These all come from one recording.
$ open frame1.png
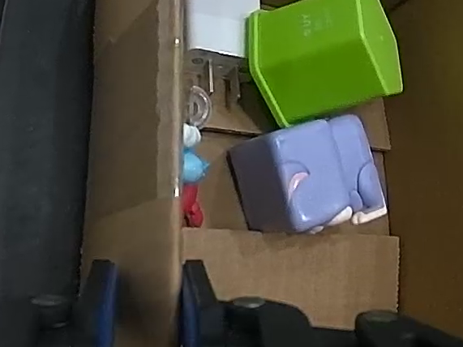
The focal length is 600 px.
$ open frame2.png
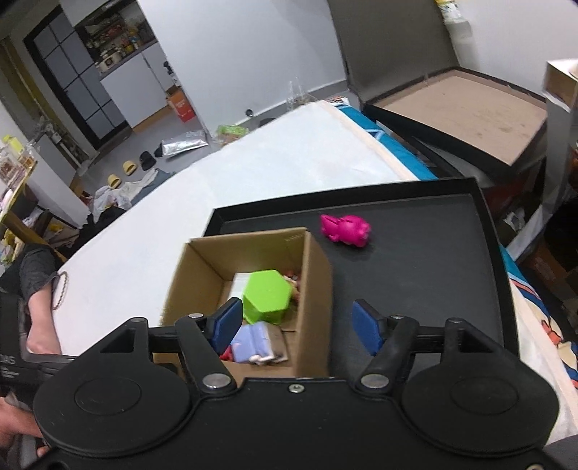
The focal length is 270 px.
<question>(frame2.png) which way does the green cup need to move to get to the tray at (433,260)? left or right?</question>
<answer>right</answer>
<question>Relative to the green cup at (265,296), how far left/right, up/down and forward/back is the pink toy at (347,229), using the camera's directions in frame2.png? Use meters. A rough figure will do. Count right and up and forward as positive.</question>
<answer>(0.09, 0.07, 0.05)</answer>
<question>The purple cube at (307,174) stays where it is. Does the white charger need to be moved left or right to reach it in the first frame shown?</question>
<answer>right</answer>
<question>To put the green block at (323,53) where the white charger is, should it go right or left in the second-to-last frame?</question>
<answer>left</answer>
